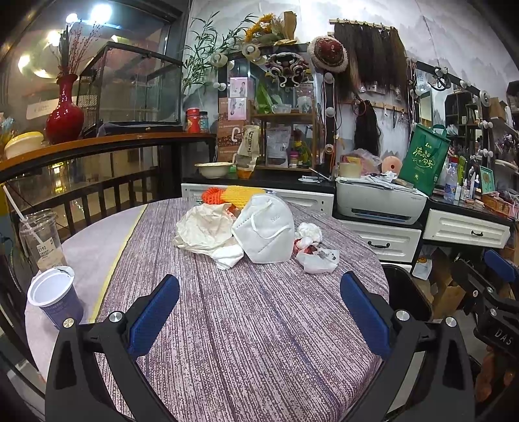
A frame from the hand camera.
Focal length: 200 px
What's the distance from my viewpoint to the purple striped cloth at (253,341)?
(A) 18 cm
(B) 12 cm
(A)
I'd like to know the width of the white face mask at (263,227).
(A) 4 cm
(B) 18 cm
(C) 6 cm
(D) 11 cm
(D)
